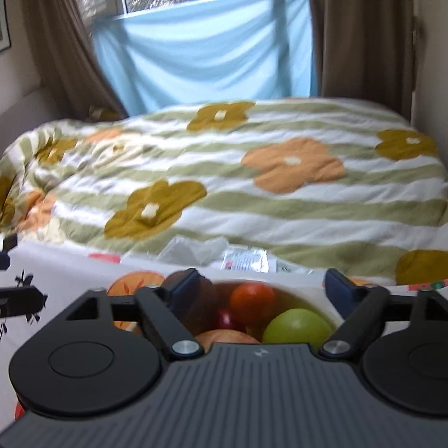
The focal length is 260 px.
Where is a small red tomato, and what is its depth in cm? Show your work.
Position in the image: (253, 299)
Edge pixels: (229, 303), (275, 303)
Size in pixels = 275 - 229 = 46 px
Real size ≈ 3.5 cm
Distance from the camera = focal length · real size / size in pixels = 260 · 3.5 / 46 = 19.8 cm
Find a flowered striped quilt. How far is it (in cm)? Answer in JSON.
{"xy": [322, 182], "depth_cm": 64.8}
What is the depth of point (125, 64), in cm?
123.8
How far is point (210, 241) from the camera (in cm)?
46.9
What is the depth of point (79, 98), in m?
1.299
